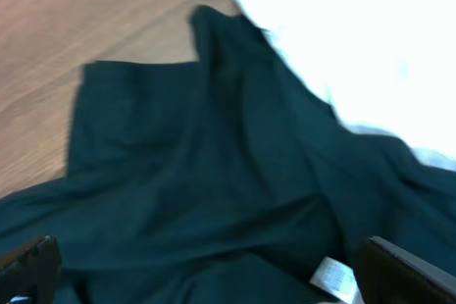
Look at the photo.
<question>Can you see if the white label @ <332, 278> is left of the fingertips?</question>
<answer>No</answer>
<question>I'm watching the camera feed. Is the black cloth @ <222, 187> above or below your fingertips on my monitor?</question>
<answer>The black cloth @ <222, 187> appears above the fingertips in the picture.</answer>
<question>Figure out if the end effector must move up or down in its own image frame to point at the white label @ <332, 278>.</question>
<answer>Move the hand down.</answer>
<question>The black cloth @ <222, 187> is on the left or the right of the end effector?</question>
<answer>Pretty sure it's right.</answer>
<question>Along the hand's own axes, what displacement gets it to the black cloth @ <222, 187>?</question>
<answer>Move 1.3 cm right, 9.4 cm down and 17.5 cm forward.</answer>
